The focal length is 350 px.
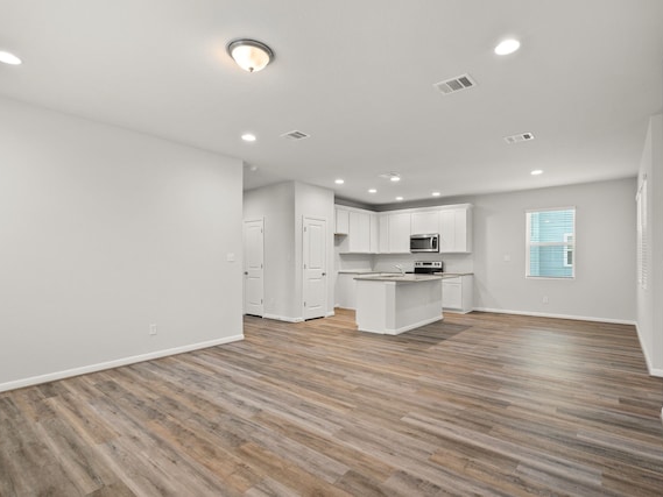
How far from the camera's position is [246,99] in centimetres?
339

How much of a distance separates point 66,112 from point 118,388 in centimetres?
285

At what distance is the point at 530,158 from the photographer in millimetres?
5146

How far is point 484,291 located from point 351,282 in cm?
307

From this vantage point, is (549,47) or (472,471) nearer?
(472,471)

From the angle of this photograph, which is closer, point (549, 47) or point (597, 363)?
point (549, 47)

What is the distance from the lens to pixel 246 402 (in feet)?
10.0

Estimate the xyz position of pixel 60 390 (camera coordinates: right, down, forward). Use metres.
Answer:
(-2.53, 1.33, 3.40)

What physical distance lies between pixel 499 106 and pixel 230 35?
254cm

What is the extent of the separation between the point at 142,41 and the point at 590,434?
163 inches

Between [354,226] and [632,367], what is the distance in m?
5.98

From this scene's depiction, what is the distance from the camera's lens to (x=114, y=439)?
246 centimetres

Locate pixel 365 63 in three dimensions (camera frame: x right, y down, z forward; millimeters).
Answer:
(265, -1430, 2723)

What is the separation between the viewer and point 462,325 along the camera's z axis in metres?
6.37

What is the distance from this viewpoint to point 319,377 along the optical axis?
3649 millimetres

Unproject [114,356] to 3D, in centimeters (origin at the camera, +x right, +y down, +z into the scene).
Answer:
(-245, 123, 410)

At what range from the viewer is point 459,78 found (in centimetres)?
290

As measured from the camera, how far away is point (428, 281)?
6.21m

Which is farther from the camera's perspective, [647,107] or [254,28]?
[647,107]

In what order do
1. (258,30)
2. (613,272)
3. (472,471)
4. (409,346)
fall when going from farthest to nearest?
1. (613,272)
2. (409,346)
3. (258,30)
4. (472,471)

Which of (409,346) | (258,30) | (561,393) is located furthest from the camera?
(409,346)

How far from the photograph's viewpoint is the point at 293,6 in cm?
212

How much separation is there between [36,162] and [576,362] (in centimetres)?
622
